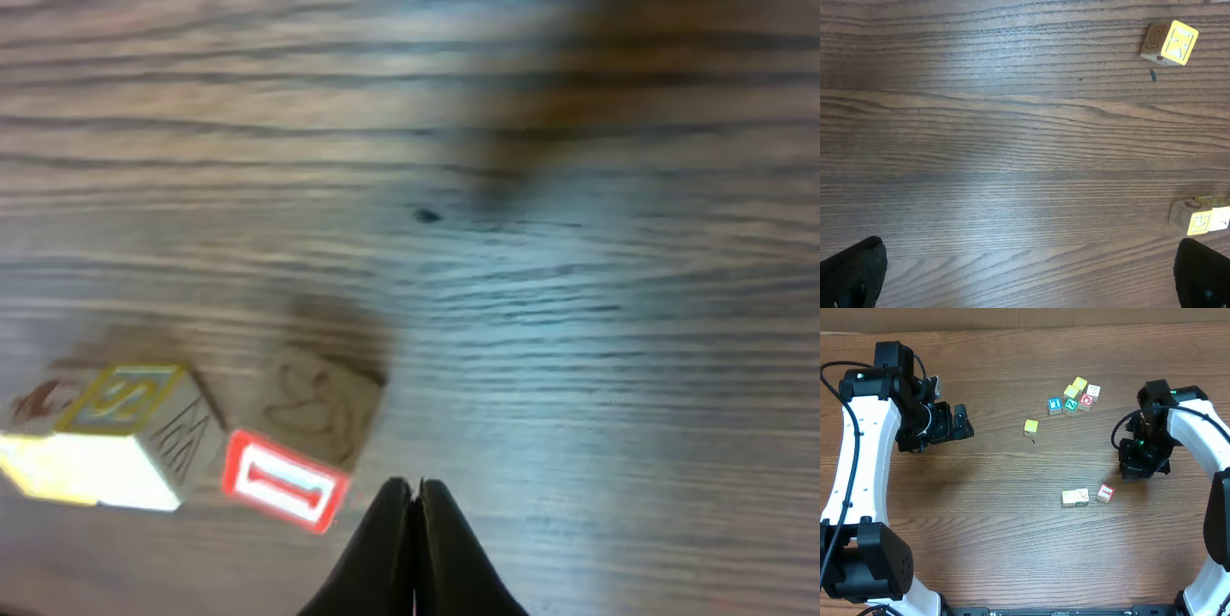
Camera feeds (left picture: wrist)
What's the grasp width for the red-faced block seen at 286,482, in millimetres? 28 mm
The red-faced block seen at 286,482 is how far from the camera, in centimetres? 13.1 cm
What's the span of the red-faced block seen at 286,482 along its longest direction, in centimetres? 4.0 cm
